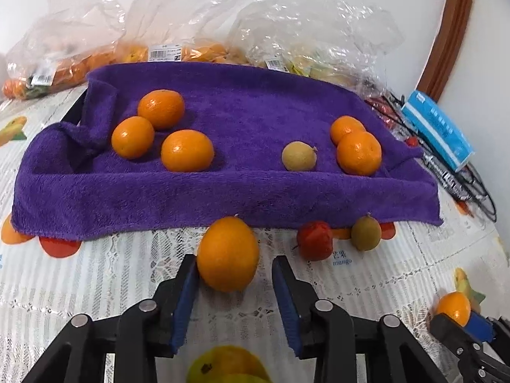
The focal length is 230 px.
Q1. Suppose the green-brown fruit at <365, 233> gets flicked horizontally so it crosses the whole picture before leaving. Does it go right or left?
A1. left

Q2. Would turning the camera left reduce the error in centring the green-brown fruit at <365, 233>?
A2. no

